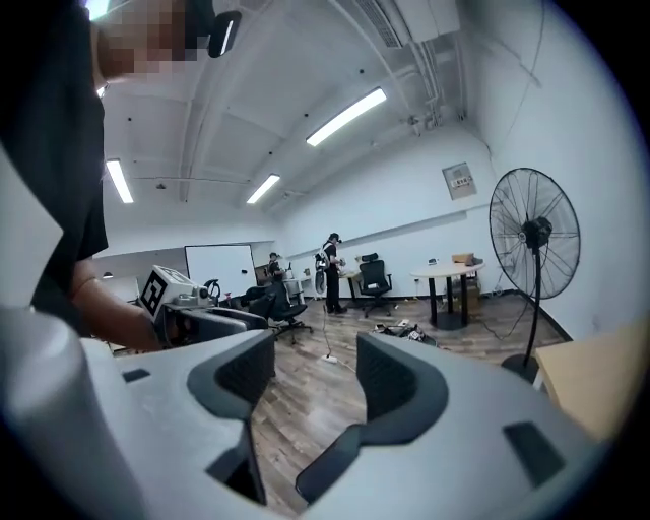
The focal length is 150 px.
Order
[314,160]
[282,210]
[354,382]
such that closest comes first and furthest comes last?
[354,382]
[314,160]
[282,210]

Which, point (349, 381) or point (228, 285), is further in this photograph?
point (228, 285)

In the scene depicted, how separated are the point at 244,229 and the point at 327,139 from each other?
11.031 ft

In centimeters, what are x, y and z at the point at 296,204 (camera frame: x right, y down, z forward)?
(-61.3, -167.6, 449.0)

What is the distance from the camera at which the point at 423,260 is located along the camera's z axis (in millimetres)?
2571

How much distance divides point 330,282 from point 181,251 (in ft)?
12.737

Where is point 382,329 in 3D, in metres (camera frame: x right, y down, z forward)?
(0.880, 0.931, 1.842)

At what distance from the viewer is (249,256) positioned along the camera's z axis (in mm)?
2808

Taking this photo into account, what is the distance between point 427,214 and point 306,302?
3762 mm

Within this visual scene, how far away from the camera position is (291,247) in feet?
16.011

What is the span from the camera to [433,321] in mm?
1714

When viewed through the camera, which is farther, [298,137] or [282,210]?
[282,210]

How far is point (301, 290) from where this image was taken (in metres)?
4.434

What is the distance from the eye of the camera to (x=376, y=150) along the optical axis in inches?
106.15

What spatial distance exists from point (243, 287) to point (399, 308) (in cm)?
287.0

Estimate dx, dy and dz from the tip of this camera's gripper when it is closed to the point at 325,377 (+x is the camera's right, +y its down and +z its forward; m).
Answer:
(0.102, 1.143, 1.226)

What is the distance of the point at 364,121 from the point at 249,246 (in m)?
3.127

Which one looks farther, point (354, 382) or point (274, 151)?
point (274, 151)

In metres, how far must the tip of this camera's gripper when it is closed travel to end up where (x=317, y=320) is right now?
3.048

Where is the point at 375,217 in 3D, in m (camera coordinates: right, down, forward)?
(1.230, -0.873, 3.016)

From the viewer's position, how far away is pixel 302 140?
7.541 ft

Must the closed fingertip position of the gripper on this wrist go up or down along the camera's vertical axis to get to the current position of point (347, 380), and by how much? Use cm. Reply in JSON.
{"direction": "down", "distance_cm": 110.0}

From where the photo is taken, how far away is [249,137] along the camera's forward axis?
7.118ft

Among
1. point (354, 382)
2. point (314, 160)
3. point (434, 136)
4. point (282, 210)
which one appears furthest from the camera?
point (282, 210)

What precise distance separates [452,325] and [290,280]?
374.3 cm

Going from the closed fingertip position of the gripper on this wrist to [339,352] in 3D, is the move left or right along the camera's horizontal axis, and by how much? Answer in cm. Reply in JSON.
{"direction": "right", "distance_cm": 29.8}

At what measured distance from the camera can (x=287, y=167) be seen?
9.985ft
